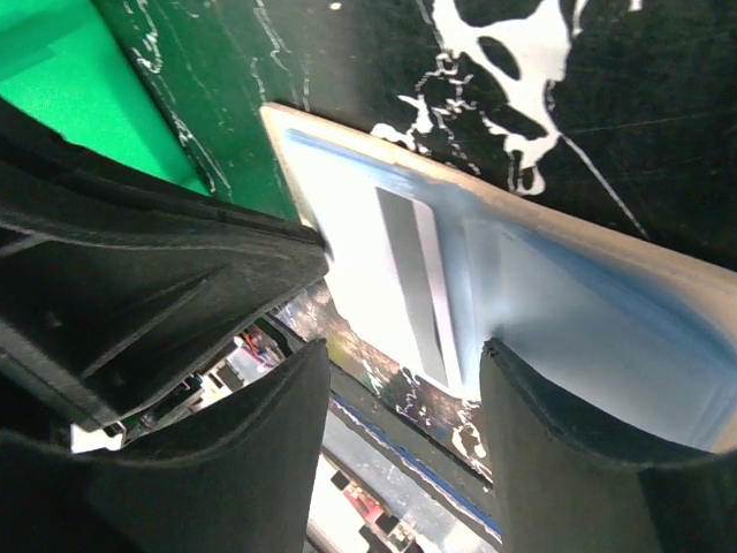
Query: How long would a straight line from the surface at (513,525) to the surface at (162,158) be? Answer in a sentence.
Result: Measured point to point, the surface at (513,525) and the surface at (162,158) are 23.2 centimetres apart.
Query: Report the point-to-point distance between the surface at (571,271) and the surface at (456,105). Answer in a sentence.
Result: From the surface at (571,271) to the surface at (456,105) it is 4.2 centimetres.
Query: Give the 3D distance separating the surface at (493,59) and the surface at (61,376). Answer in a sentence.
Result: distance from the surface at (493,59) to the surface at (61,376) is roughly 12.8 centimetres
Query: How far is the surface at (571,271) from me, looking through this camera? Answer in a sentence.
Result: The surface at (571,271) appears at a camera distance of 10.3 centimetres.
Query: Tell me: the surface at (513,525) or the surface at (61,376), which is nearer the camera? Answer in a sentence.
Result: In the depth comparison of the surface at (513,525) and the surface at (61,376), the closer one is the surface at (513,525).
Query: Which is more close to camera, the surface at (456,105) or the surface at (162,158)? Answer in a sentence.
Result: Looking at the surface at (456,105) and the surface at (162,158), the camera sits closer to the surface at (456,105).
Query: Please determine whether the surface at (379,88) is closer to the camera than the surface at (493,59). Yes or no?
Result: No
